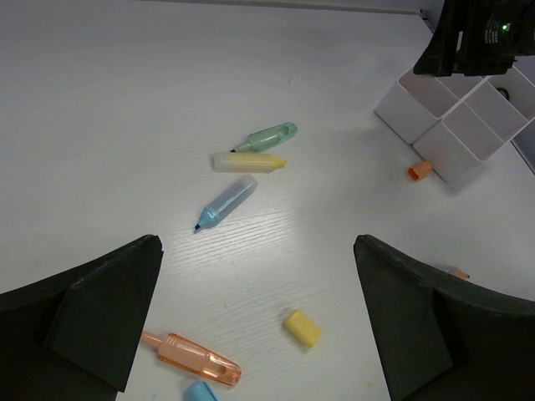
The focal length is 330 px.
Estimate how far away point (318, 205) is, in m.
0.46
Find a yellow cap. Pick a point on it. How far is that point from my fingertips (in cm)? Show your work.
Where the fingertips would meet: at (257, 240), depth ≈ 14.9 cm
Yellow cap: at (302, 327), depth ≈ 36.3 cm
Forward = object depth − fingertip depth = 36.3 − 14.9 = 21.4 cm
Right of the fingertips ≈ 4.2 cm
Down from the fingertips ≈ 12.1 cm
Distance = √(forward² + right² + down²) = √(21.4² + 4.2² + 12.1²) = 24.9 cm
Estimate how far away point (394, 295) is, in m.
0.11
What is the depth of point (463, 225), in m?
0.53
